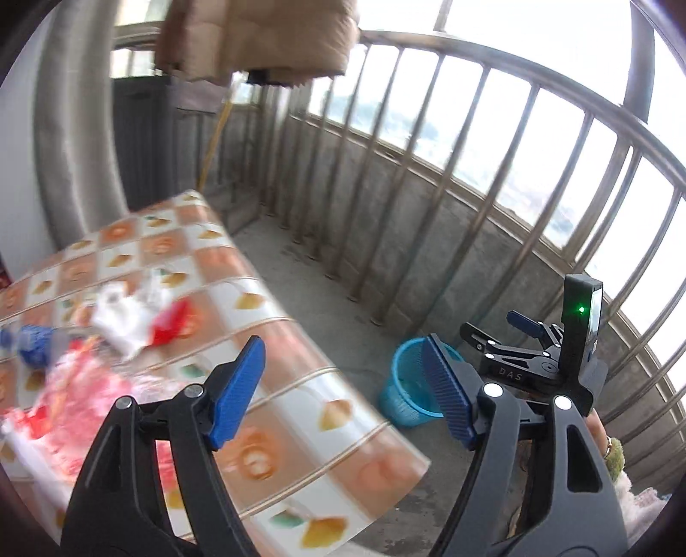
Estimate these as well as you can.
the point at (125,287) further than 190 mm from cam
Yes
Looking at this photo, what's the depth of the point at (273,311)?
373 mm
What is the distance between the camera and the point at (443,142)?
675 mm
